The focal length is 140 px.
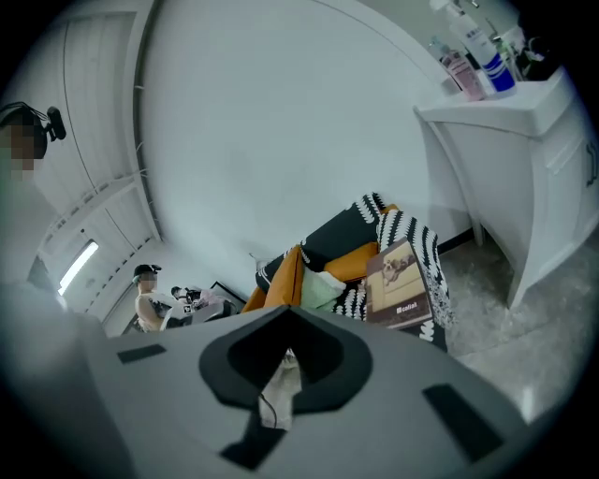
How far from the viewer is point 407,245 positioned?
31.7 cm

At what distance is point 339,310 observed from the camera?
63.6 cm

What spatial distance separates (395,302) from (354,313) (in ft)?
1.116

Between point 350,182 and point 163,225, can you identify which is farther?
point 163,225

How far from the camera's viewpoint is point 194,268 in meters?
2.755

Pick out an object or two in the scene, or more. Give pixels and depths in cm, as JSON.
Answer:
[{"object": "book", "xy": [398, 281], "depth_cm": 28.9}]

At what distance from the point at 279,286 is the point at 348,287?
14.54 inches

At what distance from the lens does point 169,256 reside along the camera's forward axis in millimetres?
2600

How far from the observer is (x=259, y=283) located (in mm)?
1651

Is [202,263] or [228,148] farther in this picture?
[202,263]

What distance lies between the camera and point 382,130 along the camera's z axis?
43.3 cm

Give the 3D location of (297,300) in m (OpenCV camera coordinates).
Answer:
(0.022, 0.293, 0.656)

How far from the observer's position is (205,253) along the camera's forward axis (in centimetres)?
200.9

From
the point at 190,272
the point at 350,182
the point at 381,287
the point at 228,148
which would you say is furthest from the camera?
the point at 190,272

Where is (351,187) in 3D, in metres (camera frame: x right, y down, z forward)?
(0.291, -0.262, 0.649)

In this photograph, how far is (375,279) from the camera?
14.23 inches

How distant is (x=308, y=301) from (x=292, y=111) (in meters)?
0.904

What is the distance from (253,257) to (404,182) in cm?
141.3
